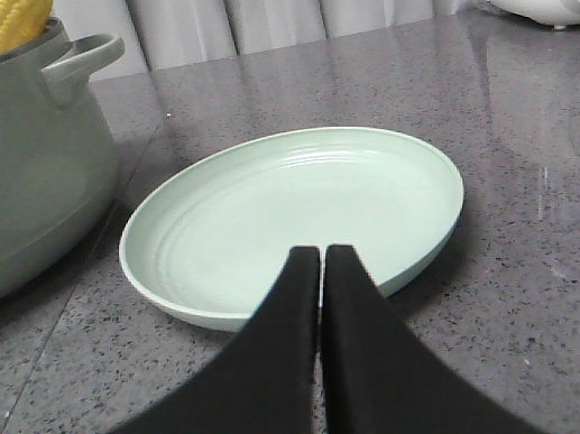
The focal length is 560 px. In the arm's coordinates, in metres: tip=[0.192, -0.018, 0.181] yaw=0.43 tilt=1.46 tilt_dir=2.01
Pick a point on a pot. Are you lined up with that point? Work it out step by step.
Pot: at (39, 150)
Going straight down, the gripper lands: below the picture
Error right in the picture ≈ -0.165 m
Error up in the picture ≈ 0.192 m
Picture right, in the arm's axes = (cos(yaw), sin(yaw)) = (cos(0.43), sin(0.43)) = (0.909, 0.417)
Picture up, in the arm's axes = (-sin(yaw), cos(yaw)) = (-0.417, 0.909)
Move = error right × picture right + error up × picture up = -0.165 × (0.909, 0.417) + 0.192 × (-0.417, 0.909) = (-0.230, 0.106) m
New position = tip + move = (0.192, -0.018) + (-0.230, 0.106) = (-0.038, 0.088) m
Length of the move = √((-0.230)² + 0.106²) = 0.253 m
Lined up (within 0.02 m)? 0.253 ≥ 0.02, so no
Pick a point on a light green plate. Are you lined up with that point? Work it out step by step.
Light green plate: at (204, 246)
Going straight down, the gripper lands: below the picture
Error right in the picture ≈ -0.084 m
Error up in the picture ≈ 0.182 m
Picture right, in the arm's axes = (cos(yaw), sin(yaw)) = (cos(0.43), sin(0.43)) = (0.909, 0.417)
Picture up, in the arm's axes = (-sin(yaw), cos(yaw)) = (-0.417, 0.909)
Move = error right × picture right + error up × picture up = -0.084 × (0.909, 0.417) + 0.182 × (-0.417, 0.909) = (-0.152, 0.130) m
New position = tip + move = (0.192, -0.018) + (-0.152, 0.130) = (0.040, 0.112) m
Length of the move = √((-0.152)² + 0.130²) = 0.200 m
Lined up (within 0.02 m)? 0.200 ≥ 0.02, so no
